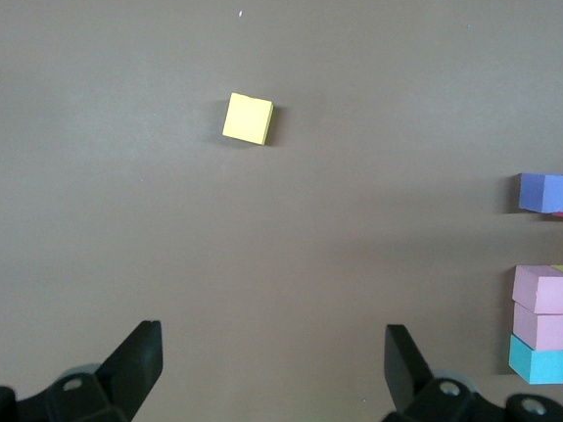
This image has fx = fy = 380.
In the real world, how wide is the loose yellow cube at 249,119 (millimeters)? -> 63 millimeters.
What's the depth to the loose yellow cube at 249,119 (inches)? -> 21.6 inches.
